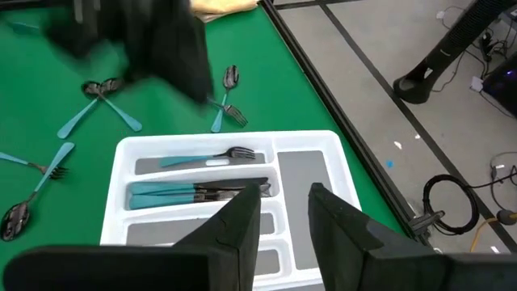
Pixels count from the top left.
Question: Tell me the distance from the camera to the fork at (212, 156).
Answer: 0.472 m

Question: How far must I translate sideways so my jaws align with the fork at (212, 156)?
Answer: 0.097 m to the left

